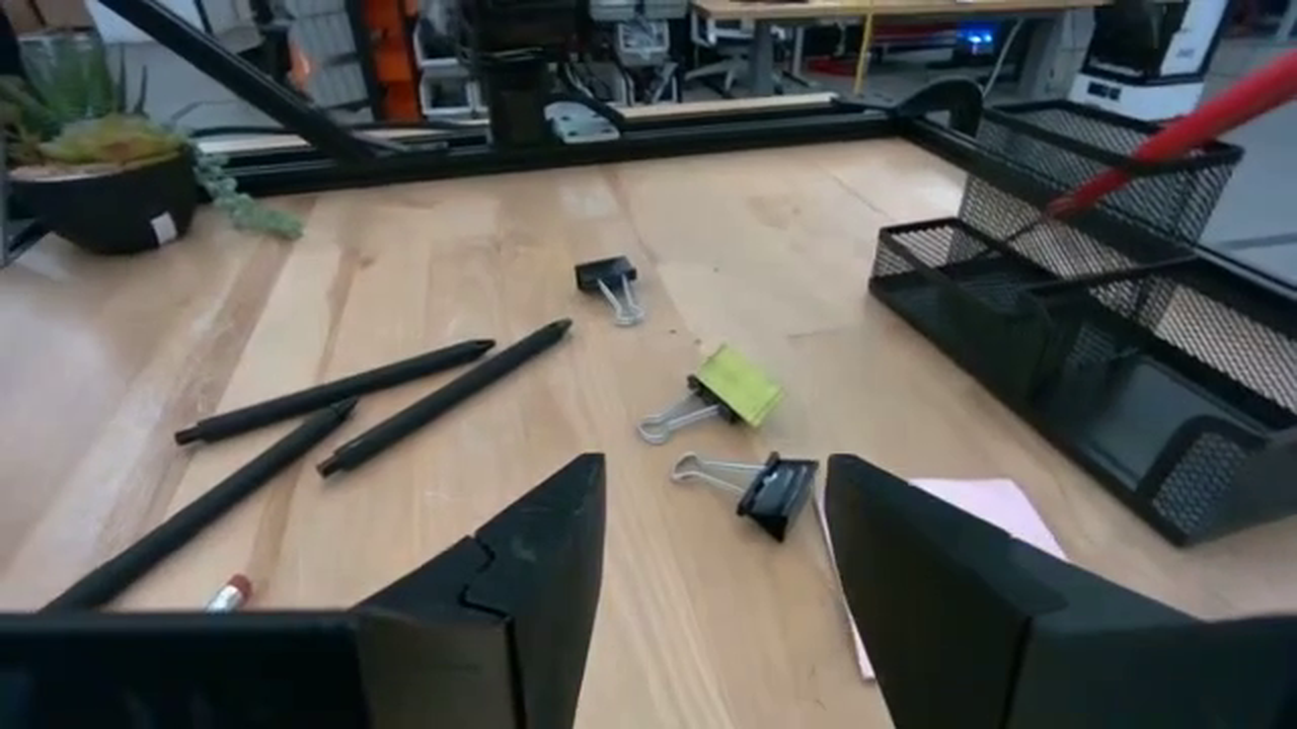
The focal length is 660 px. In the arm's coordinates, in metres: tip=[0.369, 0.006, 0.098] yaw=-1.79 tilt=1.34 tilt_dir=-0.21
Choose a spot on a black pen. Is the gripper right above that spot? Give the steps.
Black pen: pixel (475, 381)
Going straight down, the gripper lands: below the image
Offset right in the image ≈ -0.099 m
Offset up in the image ≈ 0.176 m
Image right, in the arm's axes = (cos(yaw), sin(yaw)) = (cos(-1.79), sin(-1.79)) = (-0.217, -0.976)
Image up, in the arm's axes = (-sin(yaw), cos(yaw)) = (0.976, -0.217)
Move = offset right × image right + offset up × image up = -0.099 × (-0.217, -0.976) + 0.176 × (0.976, -0.217) = (0.193, 0.058) m
New position = tip + move = (0.369, 0.006) + (0.193, 0.058) = (0.562, 0.064) m
Length of the move = √(0.193² + 0.058²) = 0.202 m
Lined up (within 0.02 m)? 0.202 ≥ 0.02, so no
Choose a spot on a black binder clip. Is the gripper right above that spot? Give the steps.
Black binder clip: pixel (604, 276)
Going straight down, the gripper lands: below the image
Offset right in the image ≈ -0.041 m
Offset up in the image ≈ 0.267 m
Image right, in the arm's axes = (cos(yaw), sin(yaw)) = (cos(-1.79), sin(-1.79)) = (-0.217, -0.976)
Image up, in the arm's axes = (-sin(yaw), cos(yaw)) = (0.976, -0.217)
Move = offset right × image right + offset up × image up = -0.041 × (-0.217, -0.976) + 0.267 × (0.976, -0.217) = (0.269, -0.018) m
New position = tip + move = (0.369, 0.006) + (0.269, -0.018) = (0.638, -0.012) m
Length of the move = √(0.269² + (-0.018)²) = 0.270 m
Lined up (within 0.02 m)? 0.270 ≥ 0.02, so no
